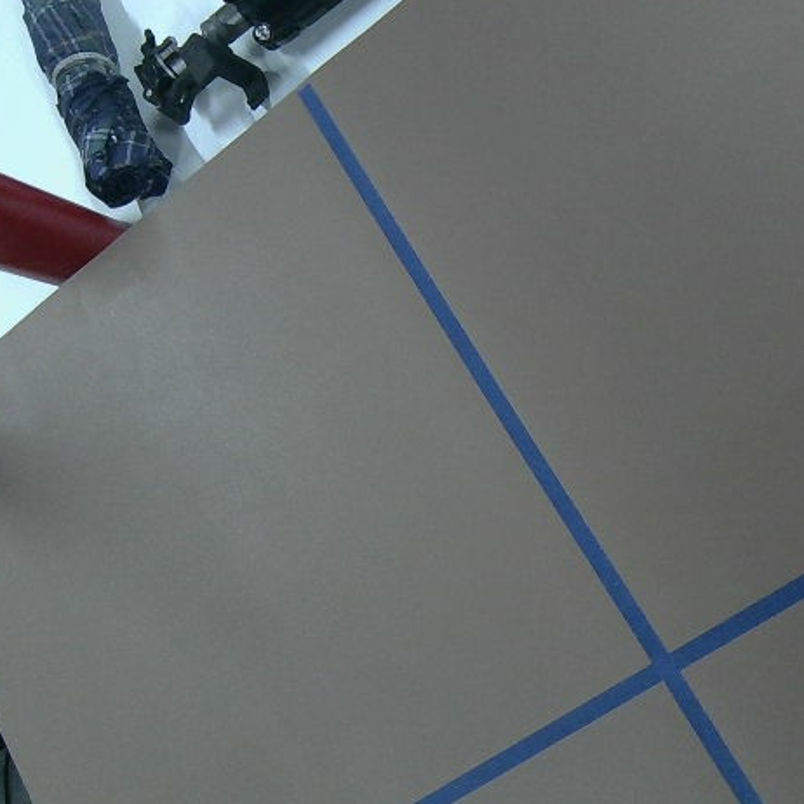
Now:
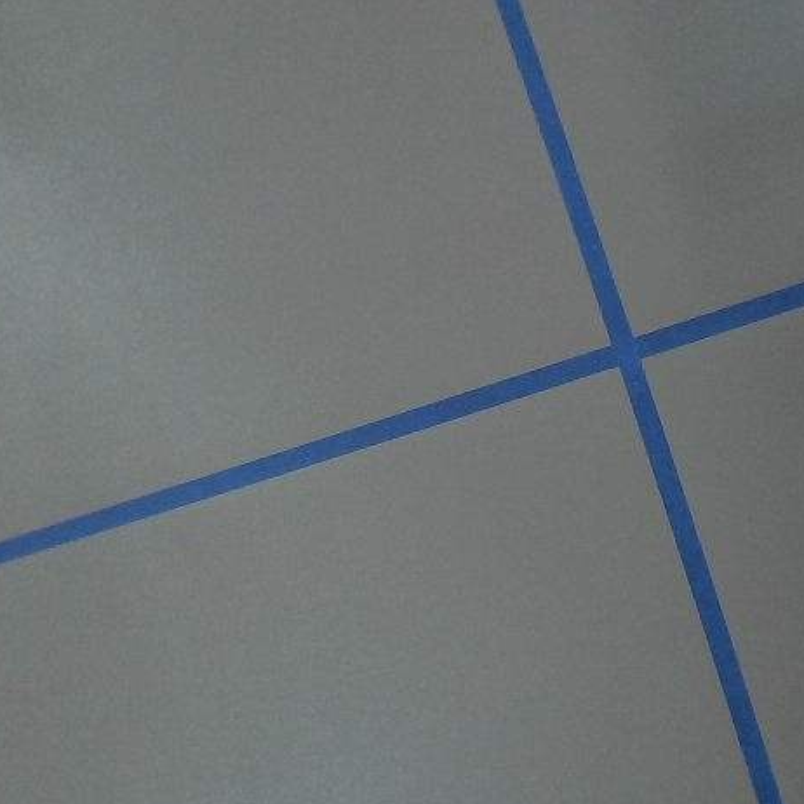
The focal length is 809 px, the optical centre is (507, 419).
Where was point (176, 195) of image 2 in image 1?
[290, 611]
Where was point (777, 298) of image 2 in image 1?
[783, 593]
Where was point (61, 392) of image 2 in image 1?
[242, 783]
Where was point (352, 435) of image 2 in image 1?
[465, 779]
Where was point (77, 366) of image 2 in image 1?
[249, 760]
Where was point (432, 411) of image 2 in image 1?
[522, 747]
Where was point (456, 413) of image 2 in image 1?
[542, 745]
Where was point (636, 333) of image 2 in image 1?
[670, 649]
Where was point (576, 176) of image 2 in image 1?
[586, 526]
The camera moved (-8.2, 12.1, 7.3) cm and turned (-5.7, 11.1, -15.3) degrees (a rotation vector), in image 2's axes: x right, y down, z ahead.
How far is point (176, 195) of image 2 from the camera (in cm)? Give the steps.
Match in image 1: (290, 611)
Lens distortion: small
With the camera's turn undone = (290, 611) rotated by (5.7, -11.1, 15.3) degrees = (81, 451)
Disparity in y = 451 − 195 = 256 px
Pixels from centre = 451 − 419 = 32 px
Depth = (focal length × move down − pixels from centre × move ahead) ÷ disparity = (809 × 12.1 − 32 × 7.3) ÷ 256 = (9788.9 − 233.6) ÷ 256 = 9555.3 ÷ 256 = 37.3 cm
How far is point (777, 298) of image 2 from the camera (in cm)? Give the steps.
Match in image 1: (783, 593)
Lens distortion: small
With the camera's turn undone = (783, 593) rotated by (5.7, -11.1, 15.3) degrees = (574, 548)
Disparity in y = 548 − 298 = 250 px
Pixels from centre = 548 − 419 = 129 px
Depth = (focal length × move down − pixels from centre × move ahead) ÷ disparity = (809 × 12.1 − 129 × 7.3) ÷ 250 = (9788.9 − 941.7) ÷ 250 = 8847.2 ÷ 250 = 35.4 cm
